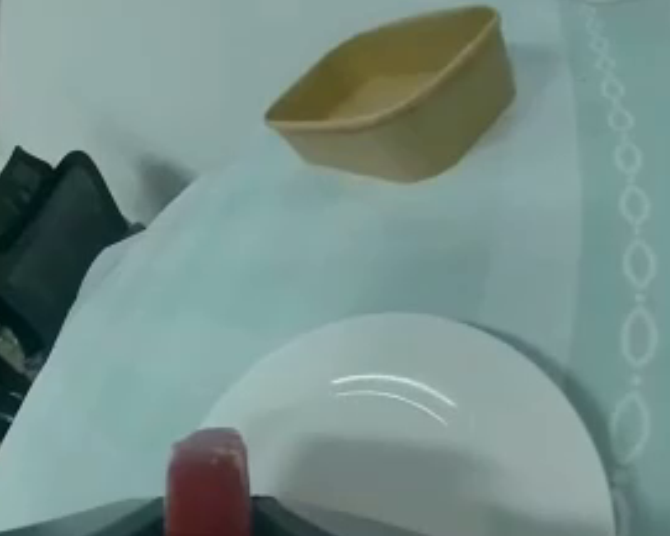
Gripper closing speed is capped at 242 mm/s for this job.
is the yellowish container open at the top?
Yes, it's open.
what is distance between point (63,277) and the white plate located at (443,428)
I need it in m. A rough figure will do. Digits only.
1.11
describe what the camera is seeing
A table with a pale cloth holds a round white plate and an empty yellowish container, with a reddish gripper tip at the bottom and something dark off to the left.
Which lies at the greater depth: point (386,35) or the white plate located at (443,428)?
point (386,35)
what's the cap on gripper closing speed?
It's capped at 242 mm/s.
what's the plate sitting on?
A pale tablecloth.
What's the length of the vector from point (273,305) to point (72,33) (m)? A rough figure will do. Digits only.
0.94
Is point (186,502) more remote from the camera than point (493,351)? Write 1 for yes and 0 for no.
0
